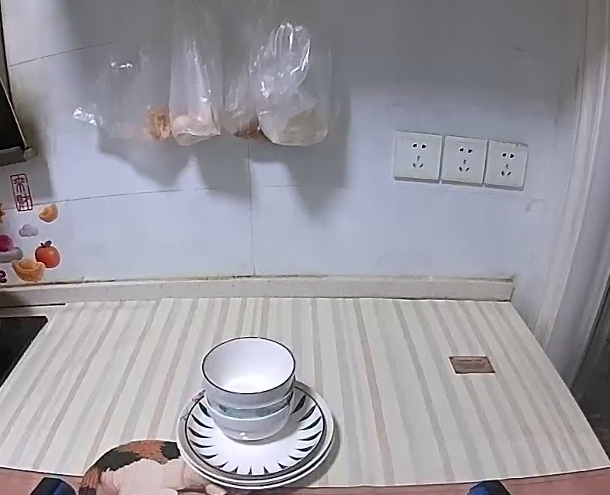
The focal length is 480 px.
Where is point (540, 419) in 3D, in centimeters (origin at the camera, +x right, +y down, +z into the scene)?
(37.3, 24.7, 64.2)

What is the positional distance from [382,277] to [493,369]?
0.297 metres

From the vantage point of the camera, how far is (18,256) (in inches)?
35.44

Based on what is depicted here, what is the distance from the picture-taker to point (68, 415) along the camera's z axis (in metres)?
0.621

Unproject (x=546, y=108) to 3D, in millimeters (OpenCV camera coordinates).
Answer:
(460, -288, 812)

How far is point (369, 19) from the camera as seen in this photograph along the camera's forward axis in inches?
29.50

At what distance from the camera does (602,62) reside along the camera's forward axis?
649mm

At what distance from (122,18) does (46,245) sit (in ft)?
1.593

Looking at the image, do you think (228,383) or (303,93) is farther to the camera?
(303,93)

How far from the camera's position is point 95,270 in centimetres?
92.6

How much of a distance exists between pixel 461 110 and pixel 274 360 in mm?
565

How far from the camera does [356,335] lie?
834mm

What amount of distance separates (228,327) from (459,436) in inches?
17.63

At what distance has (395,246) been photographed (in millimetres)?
928

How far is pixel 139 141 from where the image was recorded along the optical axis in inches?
32.36

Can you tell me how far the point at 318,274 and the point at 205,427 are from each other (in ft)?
1.448

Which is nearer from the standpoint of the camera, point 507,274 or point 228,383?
point 228,383

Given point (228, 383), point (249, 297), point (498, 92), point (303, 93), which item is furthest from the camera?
point (249, 297)

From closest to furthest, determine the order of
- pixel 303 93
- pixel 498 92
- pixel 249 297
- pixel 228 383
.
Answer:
pixel 228 383 → pixel 303 93 → pixel 498 92 → pixel 249 297

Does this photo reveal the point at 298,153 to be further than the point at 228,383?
Yes

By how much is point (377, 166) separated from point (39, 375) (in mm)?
703

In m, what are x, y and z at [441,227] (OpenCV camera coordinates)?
(0.266, -0.047, 0.913)

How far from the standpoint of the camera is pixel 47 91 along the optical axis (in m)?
0.766
